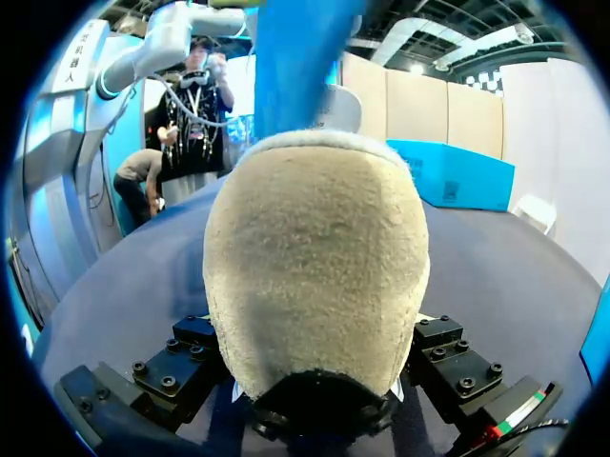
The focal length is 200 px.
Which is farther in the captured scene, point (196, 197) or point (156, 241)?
point (196, 197)

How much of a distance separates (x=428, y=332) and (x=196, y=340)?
0.315 ft

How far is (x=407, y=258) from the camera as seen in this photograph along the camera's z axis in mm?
53

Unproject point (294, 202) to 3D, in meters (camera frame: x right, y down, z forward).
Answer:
(-0.006, -0.008, 0.049)

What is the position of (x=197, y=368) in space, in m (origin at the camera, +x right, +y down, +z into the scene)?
(-0.041, 0.046, 0.047)

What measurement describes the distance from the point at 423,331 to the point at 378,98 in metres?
2.432

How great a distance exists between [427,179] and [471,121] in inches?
95.97

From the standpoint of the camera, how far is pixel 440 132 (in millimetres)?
1904

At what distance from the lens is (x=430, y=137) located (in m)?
1.961

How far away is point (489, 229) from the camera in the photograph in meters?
0.283

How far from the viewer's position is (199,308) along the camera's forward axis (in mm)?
143

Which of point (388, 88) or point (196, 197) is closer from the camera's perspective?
point (196, 197)

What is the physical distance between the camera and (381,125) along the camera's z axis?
1.963m

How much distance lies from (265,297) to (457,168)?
457 millimetres

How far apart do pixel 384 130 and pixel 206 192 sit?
2140 mm

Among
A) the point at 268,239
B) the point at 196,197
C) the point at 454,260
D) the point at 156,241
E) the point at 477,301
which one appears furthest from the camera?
the point at 196,197

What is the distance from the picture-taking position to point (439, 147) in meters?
0.337

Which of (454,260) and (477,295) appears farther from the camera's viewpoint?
(454,260)

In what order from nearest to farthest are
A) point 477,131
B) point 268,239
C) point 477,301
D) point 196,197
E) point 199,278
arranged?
point 268,239 < point 477,301 < point 199,278 < point 196,197 < point 477,131

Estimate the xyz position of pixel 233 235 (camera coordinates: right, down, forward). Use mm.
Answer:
(-24, 0, 52)

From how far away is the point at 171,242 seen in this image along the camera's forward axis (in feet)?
0.817

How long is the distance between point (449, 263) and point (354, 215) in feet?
0.706

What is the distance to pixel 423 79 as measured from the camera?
5.386 feet
